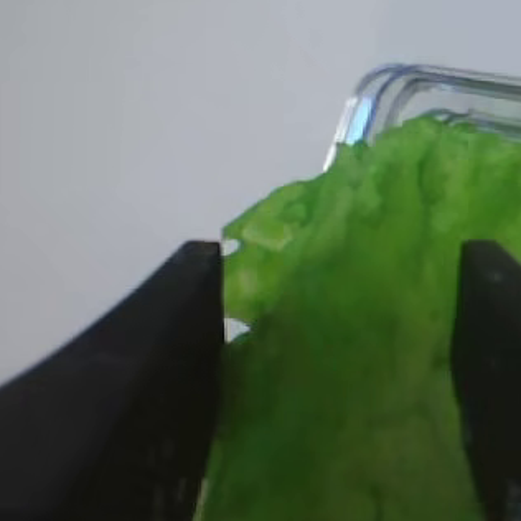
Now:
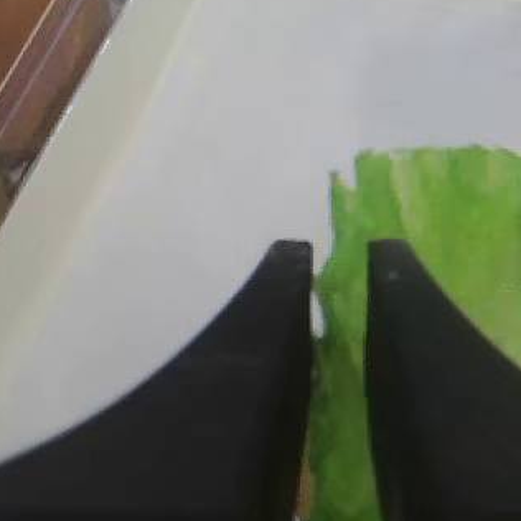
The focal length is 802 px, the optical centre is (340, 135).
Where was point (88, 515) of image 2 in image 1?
on the gripper
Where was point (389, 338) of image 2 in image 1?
on the gripper
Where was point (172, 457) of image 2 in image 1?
on the gripper
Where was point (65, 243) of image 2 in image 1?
out of view
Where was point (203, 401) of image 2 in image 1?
on the gripper
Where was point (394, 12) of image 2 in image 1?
out of view
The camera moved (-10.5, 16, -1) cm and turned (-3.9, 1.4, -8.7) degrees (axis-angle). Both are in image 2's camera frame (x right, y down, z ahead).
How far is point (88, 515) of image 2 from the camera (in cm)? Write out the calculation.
Match in image 1: it moves with the camera, so can't triangulate
Estimated depth ~ 5.1 cm
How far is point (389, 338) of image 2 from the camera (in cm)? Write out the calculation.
Match in image 1: it moves with the camera, so can't triangulate
Estimated depth ~ 8.8 cm
